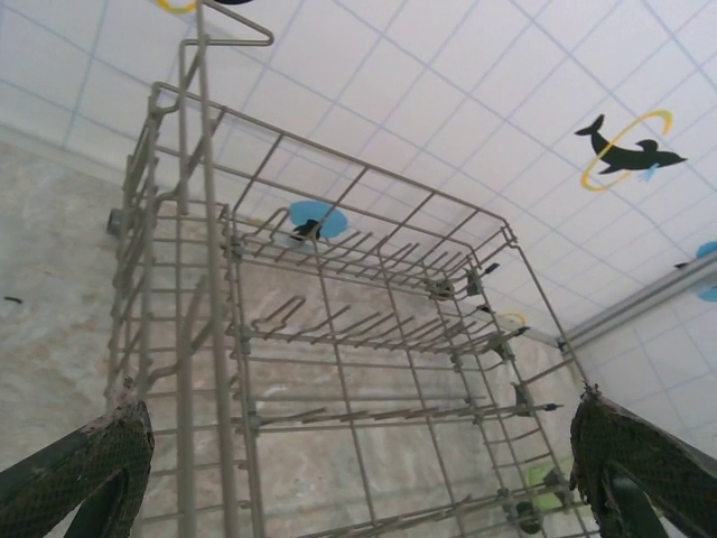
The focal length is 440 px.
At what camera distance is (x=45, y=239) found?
0.40 m

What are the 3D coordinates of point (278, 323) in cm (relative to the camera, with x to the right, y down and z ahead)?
(-9.0, 6.0, 50.4)

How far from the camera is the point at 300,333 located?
497 mm

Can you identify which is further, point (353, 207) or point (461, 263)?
point (461, 263)

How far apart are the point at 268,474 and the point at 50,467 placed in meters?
0.37

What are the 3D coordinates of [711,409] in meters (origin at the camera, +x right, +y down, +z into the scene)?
(0.578, 0.225, 0.708)

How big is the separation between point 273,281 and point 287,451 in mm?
201

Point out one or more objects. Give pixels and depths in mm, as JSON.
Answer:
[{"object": "rack", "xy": [336, 336], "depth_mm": 545}]

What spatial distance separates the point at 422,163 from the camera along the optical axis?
558 mm

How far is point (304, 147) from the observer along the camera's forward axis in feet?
1.72

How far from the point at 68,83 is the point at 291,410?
40.1 centimetres

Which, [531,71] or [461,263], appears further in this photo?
[461,263]

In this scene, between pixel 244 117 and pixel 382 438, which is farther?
pixel 382 438

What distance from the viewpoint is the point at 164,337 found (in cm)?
41.3

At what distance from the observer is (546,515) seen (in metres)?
0.52

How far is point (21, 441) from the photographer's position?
0.31 meters

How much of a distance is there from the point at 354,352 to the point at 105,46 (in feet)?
1.36

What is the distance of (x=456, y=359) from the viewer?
599 millimetres
